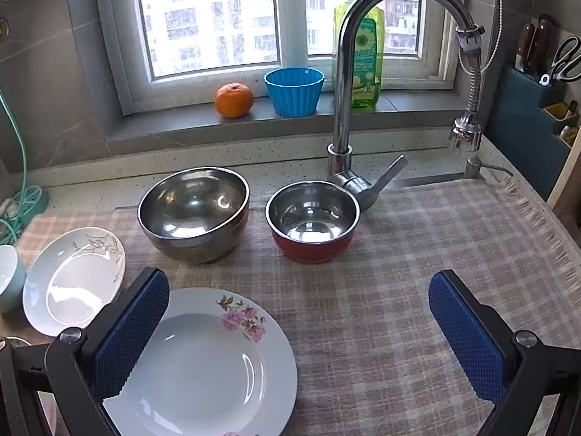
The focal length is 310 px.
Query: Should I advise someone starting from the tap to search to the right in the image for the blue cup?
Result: No.
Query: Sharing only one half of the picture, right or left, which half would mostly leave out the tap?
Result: Left.
